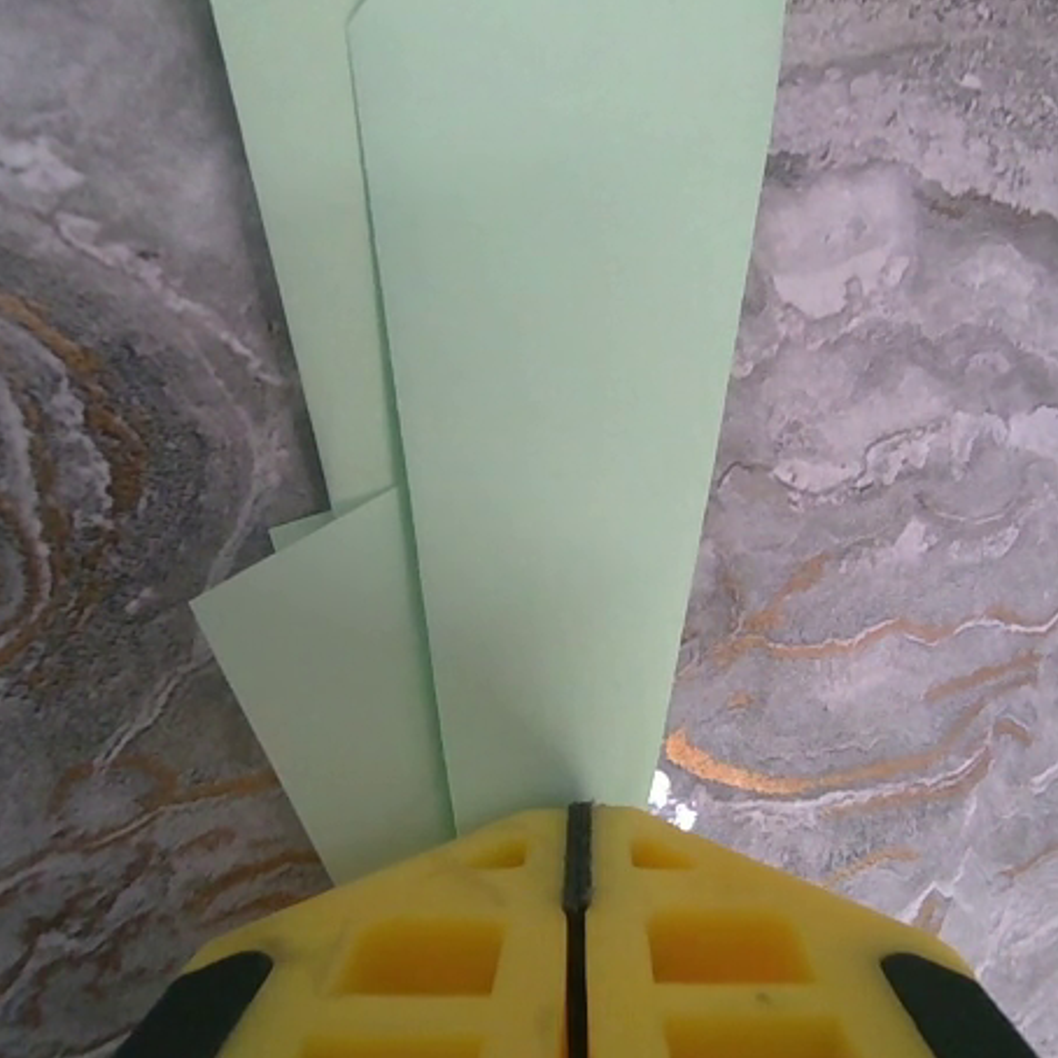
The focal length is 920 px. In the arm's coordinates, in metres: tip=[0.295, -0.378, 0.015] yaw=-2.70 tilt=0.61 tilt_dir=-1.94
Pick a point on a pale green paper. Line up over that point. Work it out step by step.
Pale green paper: at (567, 110)
Going straight down, the gripper lands at: (562, 853)
Error right in the picture ≈ -0.003 m
Error up in the picture ≈ 0.073 m
Picture right, in the arm's axes = (cos(yaw), sin(yaw)) = (cos(-2.70), sin(-2.70)) = (-0.904, -0.427)
Picture up, in the arm's axes = (-sin(yaw), cos(yaw)) = (0.427, -0.904)
Move = error right · picture right + error up · picture up = -0.003 · (-0.904, -0.427) + 0.073 · (0.427, -0.904) = (0.034, -0.065) m
Target = tip + move = (0.295, -0.378) + (0.034, -0.065) = (0.329, -0.443) m
Length of the move = √(0.034² + (-0.065)²) = 0.073 m
Already lined up (within 0.02 m)? 0.073 ≥ 0.02, so no
